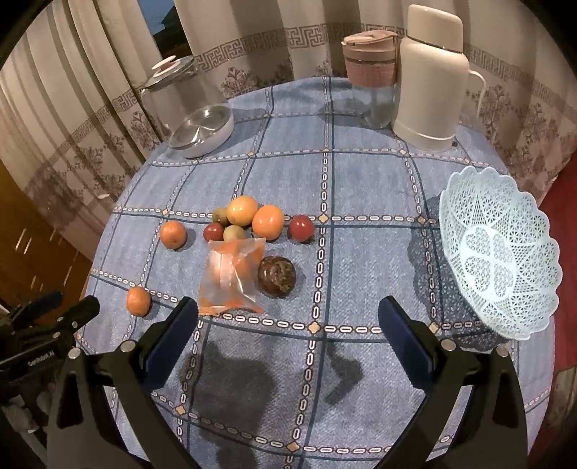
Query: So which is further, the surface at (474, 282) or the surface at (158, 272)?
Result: The surface at (158, 272).
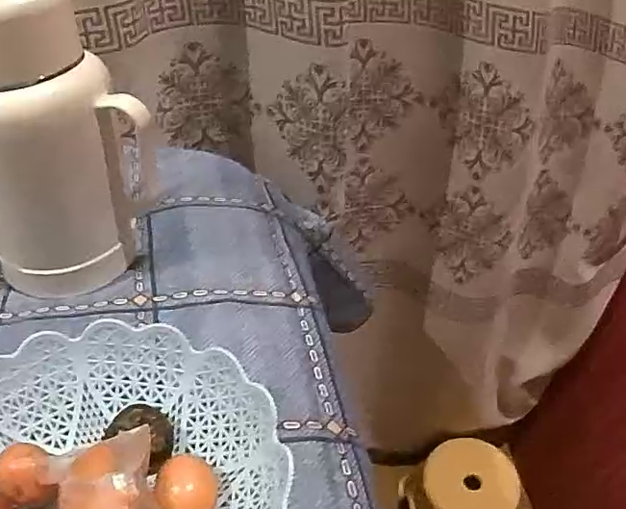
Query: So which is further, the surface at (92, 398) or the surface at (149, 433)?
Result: The surface at (92, 398).
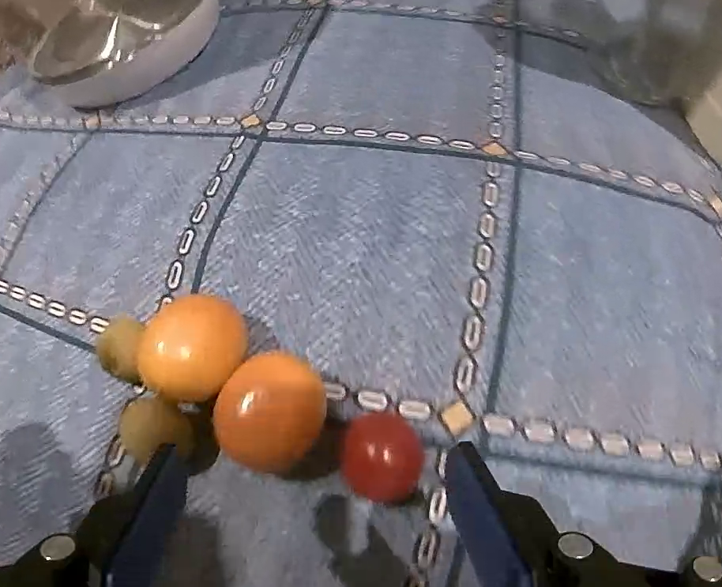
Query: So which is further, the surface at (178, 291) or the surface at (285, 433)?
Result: The surface at (178, 291).
